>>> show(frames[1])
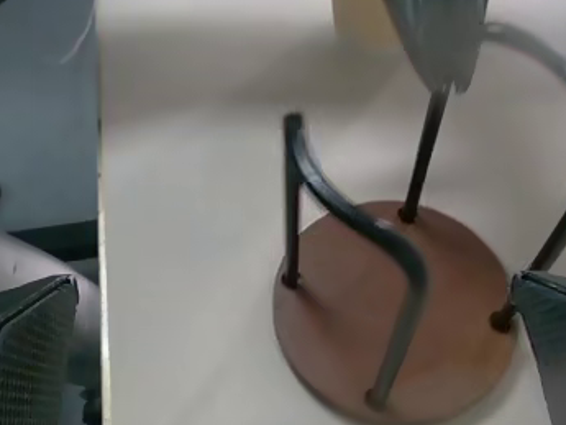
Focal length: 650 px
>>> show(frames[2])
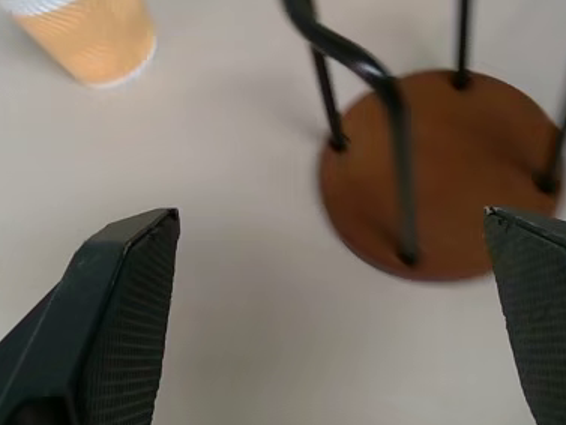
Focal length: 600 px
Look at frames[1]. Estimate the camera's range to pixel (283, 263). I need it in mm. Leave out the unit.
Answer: 292
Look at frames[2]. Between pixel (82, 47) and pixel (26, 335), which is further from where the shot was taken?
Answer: pixel (82, 47)
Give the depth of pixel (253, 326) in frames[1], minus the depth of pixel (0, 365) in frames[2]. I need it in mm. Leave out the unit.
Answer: 221
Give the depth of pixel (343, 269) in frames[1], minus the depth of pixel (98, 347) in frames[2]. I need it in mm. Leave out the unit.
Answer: 225
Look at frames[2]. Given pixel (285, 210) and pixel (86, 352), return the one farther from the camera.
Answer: pixel (285, 210)
